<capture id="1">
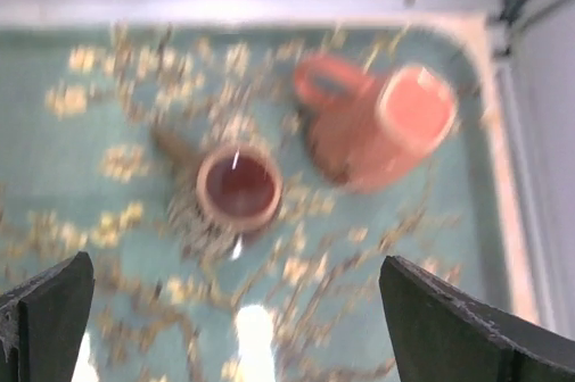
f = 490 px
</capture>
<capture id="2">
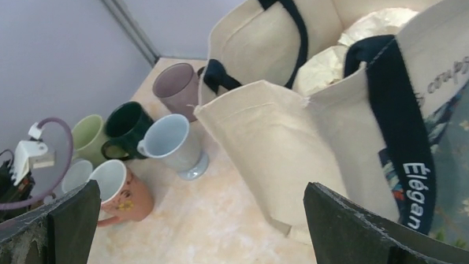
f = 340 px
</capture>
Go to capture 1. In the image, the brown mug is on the right.
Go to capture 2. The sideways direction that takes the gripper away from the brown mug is right.
